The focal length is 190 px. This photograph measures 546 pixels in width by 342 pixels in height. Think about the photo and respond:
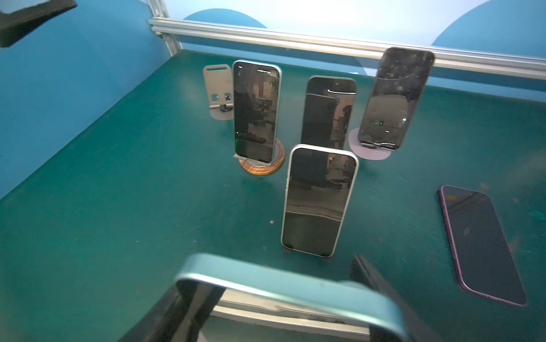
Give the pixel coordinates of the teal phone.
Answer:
(295,285)

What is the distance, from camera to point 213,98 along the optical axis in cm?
43.7

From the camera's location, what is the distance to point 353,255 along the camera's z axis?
0.277 metres

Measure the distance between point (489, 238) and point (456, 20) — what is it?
1.357 feet

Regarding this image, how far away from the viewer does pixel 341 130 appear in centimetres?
30.1

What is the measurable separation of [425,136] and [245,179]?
381 mm

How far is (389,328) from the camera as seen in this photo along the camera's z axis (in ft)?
0.176

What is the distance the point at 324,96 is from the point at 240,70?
12.4cm

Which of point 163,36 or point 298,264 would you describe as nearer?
point 298,264

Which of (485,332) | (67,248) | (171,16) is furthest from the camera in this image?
(171,16)

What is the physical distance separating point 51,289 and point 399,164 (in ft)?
1.890

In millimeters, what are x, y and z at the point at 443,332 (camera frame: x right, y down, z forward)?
(199, 194, 227)

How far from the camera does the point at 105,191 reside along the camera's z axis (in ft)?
1.151

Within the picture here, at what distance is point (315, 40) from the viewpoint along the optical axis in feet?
1.629

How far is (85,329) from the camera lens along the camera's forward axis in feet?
0.784

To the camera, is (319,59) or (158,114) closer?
(158,114)

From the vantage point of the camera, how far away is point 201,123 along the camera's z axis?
449 millimetres

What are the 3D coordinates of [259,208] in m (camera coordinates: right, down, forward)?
(-0.025, 0.080, 0.324)
